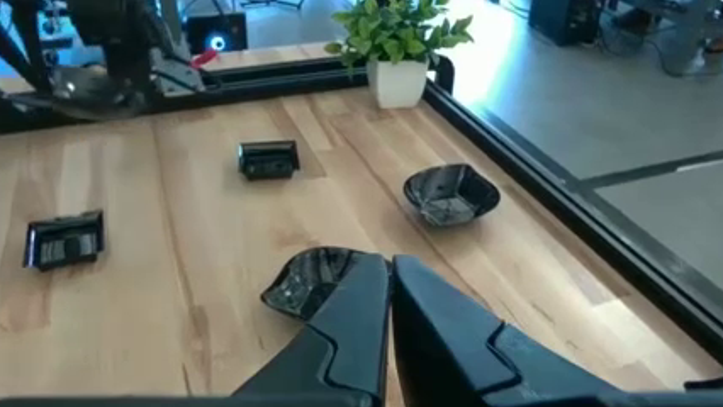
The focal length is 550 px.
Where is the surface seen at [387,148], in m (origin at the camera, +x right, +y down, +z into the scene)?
(0.030, -0.064, 0.635)

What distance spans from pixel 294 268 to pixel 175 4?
1279 mm

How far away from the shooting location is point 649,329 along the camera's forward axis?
423 millimetres

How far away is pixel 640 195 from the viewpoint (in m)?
2.140

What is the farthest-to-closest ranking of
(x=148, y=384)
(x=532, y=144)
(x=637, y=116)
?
(x=637, y=116), (x=532, y=144), (x=148, y=384)

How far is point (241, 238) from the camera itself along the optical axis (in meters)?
0.493

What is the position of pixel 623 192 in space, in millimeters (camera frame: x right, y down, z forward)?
(1017, -44, 2157)

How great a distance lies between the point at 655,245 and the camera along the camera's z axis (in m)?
1.900

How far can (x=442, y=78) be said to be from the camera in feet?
2.504

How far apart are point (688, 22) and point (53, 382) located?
143.68 inches

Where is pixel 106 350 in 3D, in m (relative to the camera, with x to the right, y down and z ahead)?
(-0.180, 0.103, 0.387)

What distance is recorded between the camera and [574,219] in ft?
1.707

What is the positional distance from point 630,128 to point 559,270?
243.6 cm

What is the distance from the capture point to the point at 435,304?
83 millimetres

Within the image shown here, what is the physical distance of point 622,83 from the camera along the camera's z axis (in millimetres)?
3030

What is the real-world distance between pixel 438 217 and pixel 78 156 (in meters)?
0.396

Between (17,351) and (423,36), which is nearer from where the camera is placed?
(17,351)

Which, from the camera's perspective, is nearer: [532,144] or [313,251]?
[313,251]

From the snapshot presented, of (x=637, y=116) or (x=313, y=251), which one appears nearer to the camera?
(x=313, y=251)

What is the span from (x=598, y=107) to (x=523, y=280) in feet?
8.519

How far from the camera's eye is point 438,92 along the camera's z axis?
28.46 inches

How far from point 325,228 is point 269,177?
0.100 m

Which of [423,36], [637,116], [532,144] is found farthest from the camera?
[637,116]
